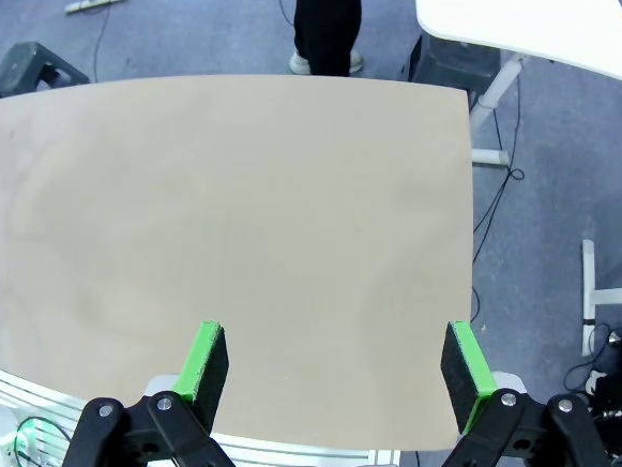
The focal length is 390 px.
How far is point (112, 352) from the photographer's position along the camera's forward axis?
0.567m

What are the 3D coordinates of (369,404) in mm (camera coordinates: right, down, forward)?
(86, 254, 534)

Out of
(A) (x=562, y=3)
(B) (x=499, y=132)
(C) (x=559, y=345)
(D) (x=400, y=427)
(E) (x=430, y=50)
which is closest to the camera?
(D) (x=400, y=427)

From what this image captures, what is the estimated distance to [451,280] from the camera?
0.559 m

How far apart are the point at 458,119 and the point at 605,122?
1.595 meters

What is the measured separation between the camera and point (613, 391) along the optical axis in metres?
1.069

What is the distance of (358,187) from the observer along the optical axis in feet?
1.947

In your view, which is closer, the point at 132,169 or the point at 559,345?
the point at 132,169

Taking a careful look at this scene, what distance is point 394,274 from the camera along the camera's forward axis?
1.858ft

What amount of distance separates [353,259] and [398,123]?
237mm

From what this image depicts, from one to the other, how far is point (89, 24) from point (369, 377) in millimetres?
2404

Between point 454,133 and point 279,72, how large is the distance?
4.060 ft

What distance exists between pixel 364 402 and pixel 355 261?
0.212 metres

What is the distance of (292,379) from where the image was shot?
0.547 meters

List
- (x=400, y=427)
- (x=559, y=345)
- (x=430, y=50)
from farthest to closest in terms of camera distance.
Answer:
1. (x=559, y=345)
2. (x=430, y=50)
3. (x=400, y=427)

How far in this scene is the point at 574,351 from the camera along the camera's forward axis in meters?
1.342

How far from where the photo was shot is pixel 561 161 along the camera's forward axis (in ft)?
4.900

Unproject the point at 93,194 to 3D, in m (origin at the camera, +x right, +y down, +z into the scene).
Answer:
(-0.391, -0.070, 0.619)

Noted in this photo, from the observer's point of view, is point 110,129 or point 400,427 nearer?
point 400,427

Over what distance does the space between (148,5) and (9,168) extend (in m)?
1.637

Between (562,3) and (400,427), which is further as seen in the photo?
(562,3)

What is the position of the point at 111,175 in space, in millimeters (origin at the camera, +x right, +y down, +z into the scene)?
(-355, -104, 624)

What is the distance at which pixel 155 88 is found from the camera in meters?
0.651
